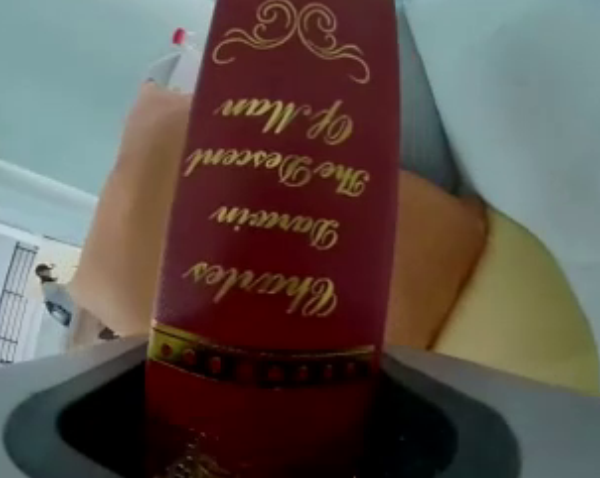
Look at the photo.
(1) Check: the book at x=283, y=252 nearer than 53mm to camera?
Solution: no
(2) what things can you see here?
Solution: there's a dark red book with gold lettering, a tan box-like thing behind it, something pale yellow on the right, part of the gripper and a person in the background.
(3) Less than 200mm between the lens and the point at x=521, y=159?
Solution: no
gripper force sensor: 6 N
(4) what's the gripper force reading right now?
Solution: the gripper force sensor reads 6 N.
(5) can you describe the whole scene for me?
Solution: a dark red book with gold writing on its spine is upside down, right up close to the camera at the gripper. behind it are some tan and yellow shapes against a pale bluish backdrop. off to the left, a person is visible in the background near a dark rack or grid.
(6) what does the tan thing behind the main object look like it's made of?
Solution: it looks like cardboard or brown paper.
(7) I'd like the distance from the camera to the point at x=521, y=118. Use a full sentence.
Solution: The range from the camera to the point at x=521, y=118 is 240mm.
